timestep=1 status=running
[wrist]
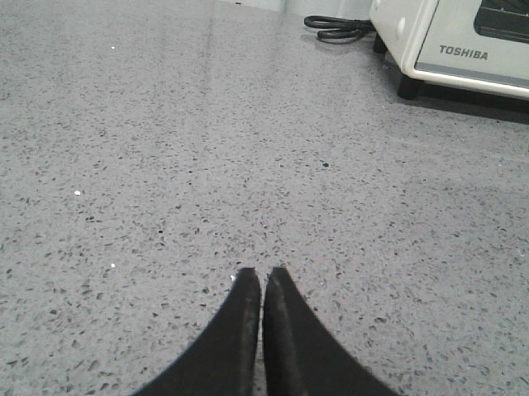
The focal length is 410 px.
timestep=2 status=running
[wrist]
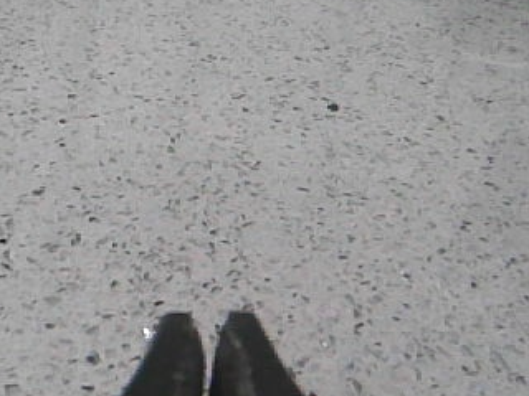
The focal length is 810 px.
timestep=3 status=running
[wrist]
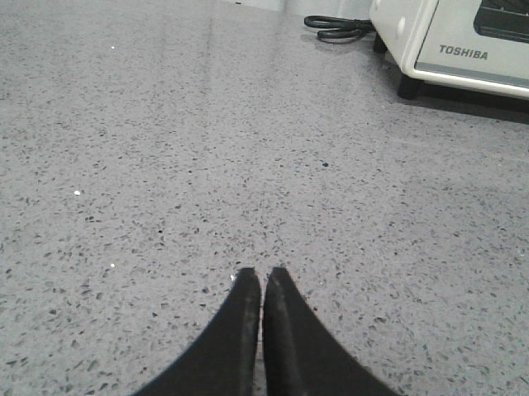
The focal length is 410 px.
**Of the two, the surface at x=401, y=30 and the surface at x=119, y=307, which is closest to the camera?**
surface at x=119, y=307

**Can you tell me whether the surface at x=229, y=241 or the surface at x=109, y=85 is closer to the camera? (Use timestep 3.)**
surface at x=229, y=241

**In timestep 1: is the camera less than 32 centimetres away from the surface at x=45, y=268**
yes

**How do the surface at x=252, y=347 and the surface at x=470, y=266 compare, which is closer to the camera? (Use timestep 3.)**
surface at x=252, y=347

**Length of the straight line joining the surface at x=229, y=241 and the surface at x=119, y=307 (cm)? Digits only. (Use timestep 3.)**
5.6

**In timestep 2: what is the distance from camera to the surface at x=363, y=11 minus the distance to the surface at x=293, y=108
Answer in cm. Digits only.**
6.7

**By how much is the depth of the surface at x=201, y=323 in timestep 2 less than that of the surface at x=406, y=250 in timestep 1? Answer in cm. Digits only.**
9.6

